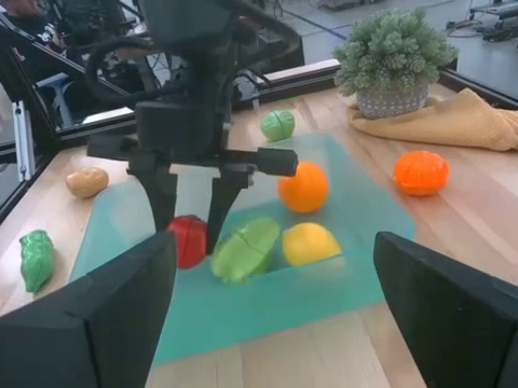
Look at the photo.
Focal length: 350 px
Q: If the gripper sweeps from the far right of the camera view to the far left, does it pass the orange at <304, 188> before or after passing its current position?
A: before
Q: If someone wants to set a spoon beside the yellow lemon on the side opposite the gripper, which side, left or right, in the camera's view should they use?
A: right
